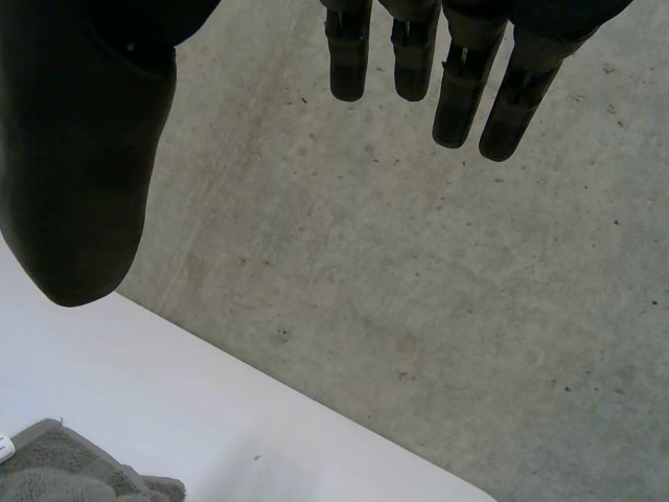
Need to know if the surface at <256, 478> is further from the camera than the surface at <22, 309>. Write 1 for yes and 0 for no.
0
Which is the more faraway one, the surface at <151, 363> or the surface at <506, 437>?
The more distant is the surface at <506, 437>.
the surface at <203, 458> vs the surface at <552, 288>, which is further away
The surface at <552, 288> is deeper.
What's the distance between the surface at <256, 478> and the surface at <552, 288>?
About 48.6 cm.
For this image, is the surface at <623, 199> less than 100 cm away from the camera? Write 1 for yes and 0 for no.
1
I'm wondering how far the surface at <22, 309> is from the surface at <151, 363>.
That's roughly 17.7 cm.
